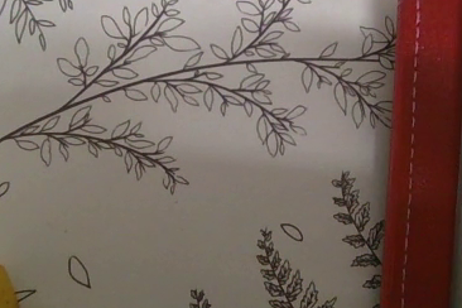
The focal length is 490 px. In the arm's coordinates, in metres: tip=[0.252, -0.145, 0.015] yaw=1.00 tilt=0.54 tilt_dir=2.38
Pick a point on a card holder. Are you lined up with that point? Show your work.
Card holder: pixel (422, 178)
Going straight down, the gripper lands at: (249, 276)
Offset right in the image ≈ 0.033 m
Offset up in the image ≈ 0.019 m
Image right, in the arm's axes = (cos(yaw), sin(yaw)) = (cos(1.00), sin(1.00)) = (0.540, 0.841)
Image up, in the arm's axes = (-sin(yaw), cos(yaw)) = (-0.841, 0.540)
Move = offset right · image right + offset up · image up = 0.033 · (0.540, 0.841) + 0.019 · (-0.841, 0.540) = (0.002, 0.038) m
Target = tip + move = (0.252, -0.145) + (0.002, 0.038) = (0.254, -0.107) m
Length of the move = √(0.002² + 0.038²) = 0.038 m
Lined up (within 0.02 m)? 0.038 ≥ 0.02, so no
